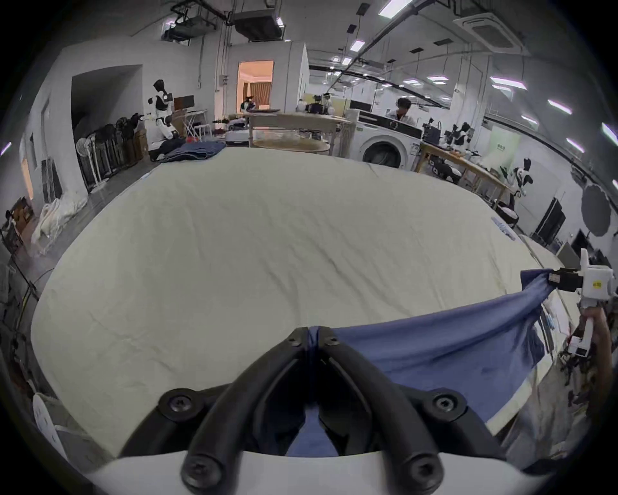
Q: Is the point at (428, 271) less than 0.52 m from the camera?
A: yes
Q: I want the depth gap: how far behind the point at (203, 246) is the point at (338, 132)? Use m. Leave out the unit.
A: 1.201
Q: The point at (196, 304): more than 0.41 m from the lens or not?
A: no
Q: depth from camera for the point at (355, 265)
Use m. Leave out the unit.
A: 0.336
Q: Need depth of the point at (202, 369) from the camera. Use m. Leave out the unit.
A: 0.170
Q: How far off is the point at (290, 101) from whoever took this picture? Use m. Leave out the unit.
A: 4.633
